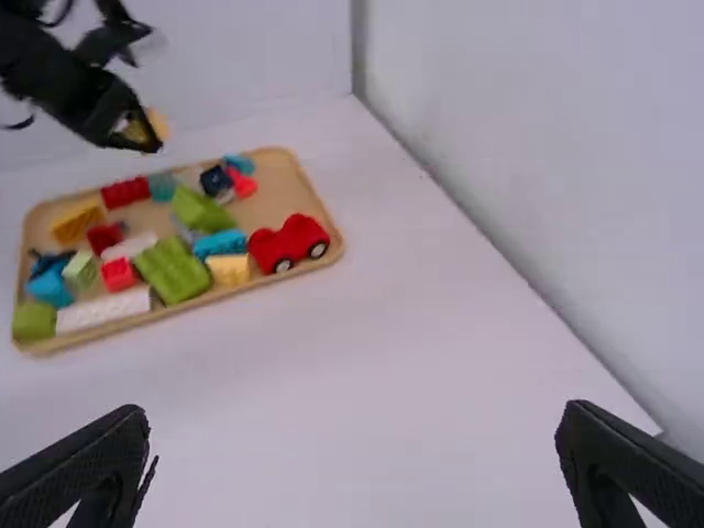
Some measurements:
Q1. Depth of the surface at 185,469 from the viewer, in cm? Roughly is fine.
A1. 38

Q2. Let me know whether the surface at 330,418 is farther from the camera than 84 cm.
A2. No.

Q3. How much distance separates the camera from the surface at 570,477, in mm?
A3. 90

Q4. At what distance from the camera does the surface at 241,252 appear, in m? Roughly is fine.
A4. 0.53

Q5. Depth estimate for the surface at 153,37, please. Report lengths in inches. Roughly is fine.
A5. 17

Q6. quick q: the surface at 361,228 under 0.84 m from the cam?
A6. Yes.

